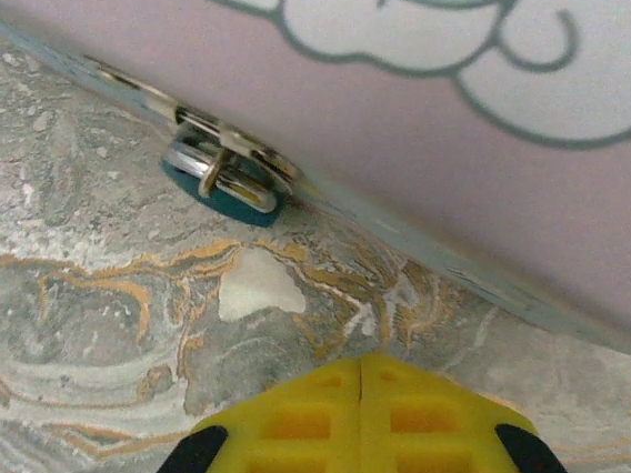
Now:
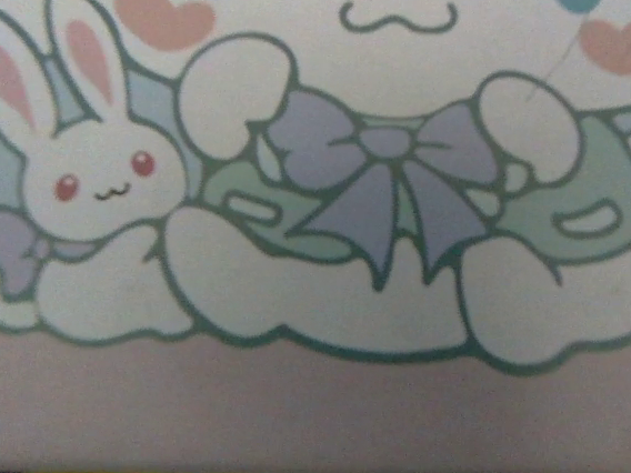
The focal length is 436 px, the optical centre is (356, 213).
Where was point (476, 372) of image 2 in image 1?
moved
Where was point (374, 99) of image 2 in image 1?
out of view
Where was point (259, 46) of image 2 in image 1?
out of view
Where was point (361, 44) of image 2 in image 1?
out of view
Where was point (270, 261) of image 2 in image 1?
out of view
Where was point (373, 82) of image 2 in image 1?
out of view
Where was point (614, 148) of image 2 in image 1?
out of view
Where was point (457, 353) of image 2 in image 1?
moved
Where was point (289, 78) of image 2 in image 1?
out of view
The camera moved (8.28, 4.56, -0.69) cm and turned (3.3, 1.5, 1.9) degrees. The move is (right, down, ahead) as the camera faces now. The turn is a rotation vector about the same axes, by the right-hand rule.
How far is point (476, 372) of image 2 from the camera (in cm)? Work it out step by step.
Same point in image 1: it moved, so can't triangulate
Depth ~ 3.5 cm
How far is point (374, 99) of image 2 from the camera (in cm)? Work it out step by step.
Same point in image 1: out of view, so can't triangulate
Depth ~ 3.7 cm
